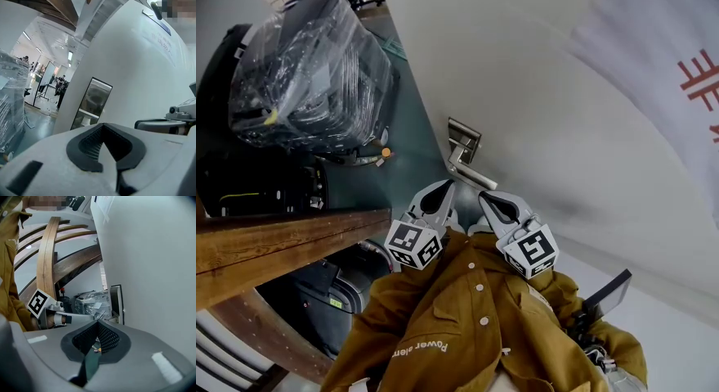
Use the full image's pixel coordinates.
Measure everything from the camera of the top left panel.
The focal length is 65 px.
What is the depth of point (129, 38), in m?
0.180
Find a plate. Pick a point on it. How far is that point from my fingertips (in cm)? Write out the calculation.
Where the fingertips would meet: at (104, 122), depth ≈ 11.0 cm
Plate: at (91, 103), depth ≈ 15.6 cm
Forward = object depth - fingertip depth = 15.6 - 11.0 = 4.6 cm
Right of the fingertips ≈ -2.9 cm
Down from the fingertips ≈ -2.6 cm
Distance = √(forward² + right² + down²) = √(4.6² + (-2.9)² + (-2.6)²) = 6.0 cm
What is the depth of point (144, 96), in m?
0.187
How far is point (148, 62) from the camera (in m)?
0.188
